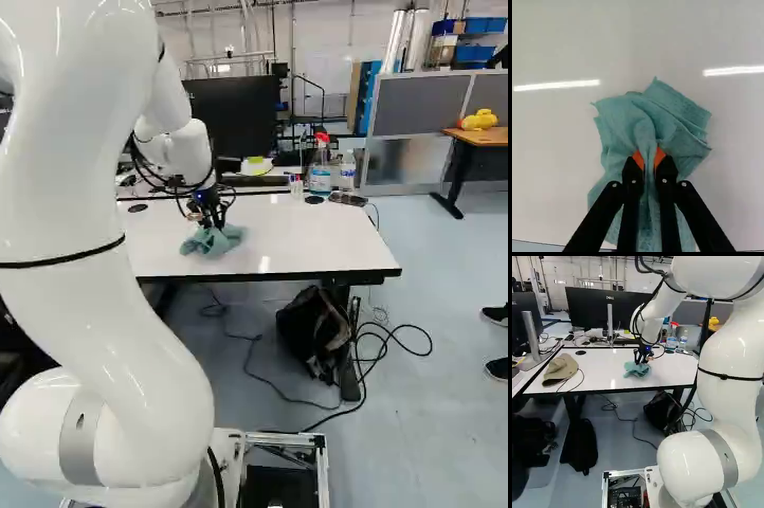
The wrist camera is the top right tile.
1. What is the distance between the camera and the green towel at pixel (628, 118)?
The picture puts the green towel at pixel (628, 118) at a depth of 18.1 cm.
2. The spot at (726, 245) and the spot at (605, 159): which is further from the camera?
Of the spot at (726, 245) and the spot at (605, 159), the one farther from the camera is the spot at (605, 159).
3. In terms of distance to the camera, which is greater: the spot at (675, 221) or the spot at (605, 22)?
Between the spot at (605, 22) and the spot at (675, 221), the one that lies farther from the camera is the spot at (605, 22).
4. From this vantage point, how far off is the spot at (757, 85)?
Judging by eye, the spot at (757, 85) is 18.4 cm from the camera.
5. How far is it from the green towel at pixel (628, 118) over to the spot at (736, 140)?
As the crow flies, the green towel at pixel (628, 118) to the spot at (736, 140) is 17.5 cm.
6. How far off is the spot at (720, 34) from whoever took this picture?
The camera sees the spot at (720, 34) at a depth of 19.8 cm.
